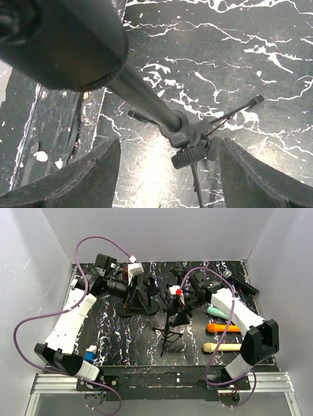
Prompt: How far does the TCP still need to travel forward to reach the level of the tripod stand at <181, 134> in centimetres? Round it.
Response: about 2 cm

